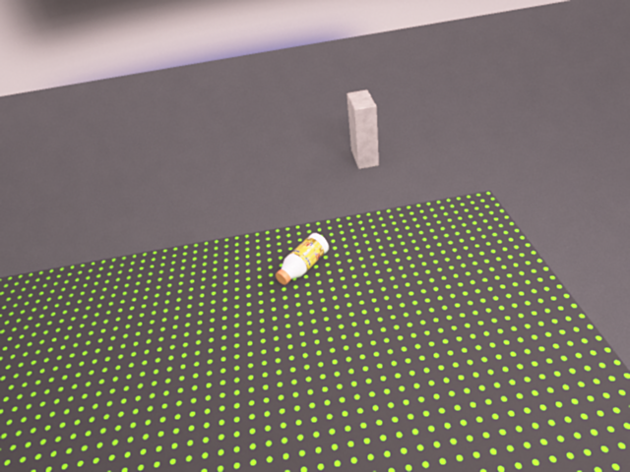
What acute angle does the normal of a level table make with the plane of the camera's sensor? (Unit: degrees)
39
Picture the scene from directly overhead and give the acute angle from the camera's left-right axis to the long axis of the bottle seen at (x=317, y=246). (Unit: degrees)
52
